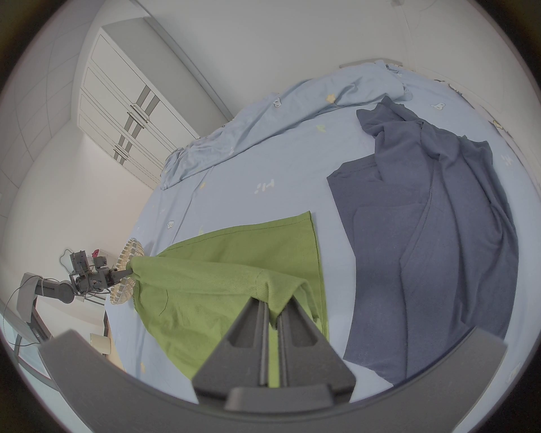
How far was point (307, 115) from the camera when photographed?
39.8 centimetres

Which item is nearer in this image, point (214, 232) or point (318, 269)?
point (318, 269)

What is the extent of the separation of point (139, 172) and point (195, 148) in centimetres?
170.2

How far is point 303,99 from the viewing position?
15.71 inches

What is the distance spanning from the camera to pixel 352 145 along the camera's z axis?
26.6 cm

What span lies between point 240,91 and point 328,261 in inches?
63.19

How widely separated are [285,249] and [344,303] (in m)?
0.110

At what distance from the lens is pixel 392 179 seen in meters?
0.176

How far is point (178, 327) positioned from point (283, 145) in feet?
1.618

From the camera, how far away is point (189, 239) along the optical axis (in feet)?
1.171

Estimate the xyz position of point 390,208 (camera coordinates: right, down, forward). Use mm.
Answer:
(162, -11, 161)

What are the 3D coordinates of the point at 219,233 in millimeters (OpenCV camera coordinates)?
(-109, 36, 308)

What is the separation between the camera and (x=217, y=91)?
1.115 metres

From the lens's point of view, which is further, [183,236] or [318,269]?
[183,236]

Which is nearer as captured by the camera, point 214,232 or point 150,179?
point 214,232

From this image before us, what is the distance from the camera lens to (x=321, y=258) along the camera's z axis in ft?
0.615

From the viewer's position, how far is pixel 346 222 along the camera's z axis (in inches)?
7.63

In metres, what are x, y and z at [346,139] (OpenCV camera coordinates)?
(0.172, -0.174, 0.283)

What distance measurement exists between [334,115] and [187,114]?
1183mm

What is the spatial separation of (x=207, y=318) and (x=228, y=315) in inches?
1.75

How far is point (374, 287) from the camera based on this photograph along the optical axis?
0.437 feet

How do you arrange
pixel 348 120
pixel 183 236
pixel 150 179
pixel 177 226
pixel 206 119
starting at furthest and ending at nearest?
pixel 150 179
pixel 206 119
pixel 177 226
pixel 183 236
pixel 348 120

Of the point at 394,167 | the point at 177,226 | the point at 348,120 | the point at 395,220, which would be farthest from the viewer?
the point at 177,226
